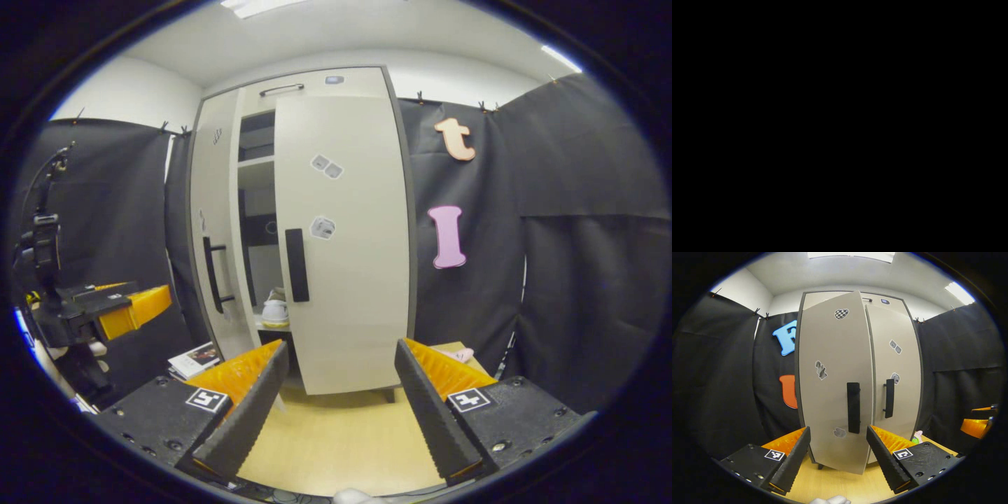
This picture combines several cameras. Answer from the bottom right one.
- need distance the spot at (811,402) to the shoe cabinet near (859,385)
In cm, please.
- Approx. 17.6 centimetres.
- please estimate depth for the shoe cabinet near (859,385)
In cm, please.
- Approx. 27.5 centimetres.
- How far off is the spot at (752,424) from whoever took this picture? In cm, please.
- Approx. 62.8 centimetres.
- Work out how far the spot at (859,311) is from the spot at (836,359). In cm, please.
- Approx. 17.2 centimetres.
